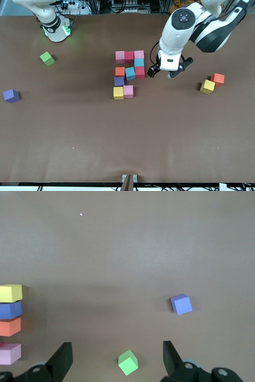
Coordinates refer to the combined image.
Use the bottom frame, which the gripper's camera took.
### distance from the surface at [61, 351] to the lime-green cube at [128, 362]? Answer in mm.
About 549 mm apart.

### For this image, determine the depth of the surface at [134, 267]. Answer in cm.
Roughly 62.7 cm.

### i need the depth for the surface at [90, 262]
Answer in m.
0.627 m or so.

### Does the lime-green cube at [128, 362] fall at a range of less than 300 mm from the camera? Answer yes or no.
No

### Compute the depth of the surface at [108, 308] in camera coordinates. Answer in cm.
Estimated at 65.1 cm.

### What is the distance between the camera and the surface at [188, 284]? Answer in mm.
It's roughly 633 mm from the lens.

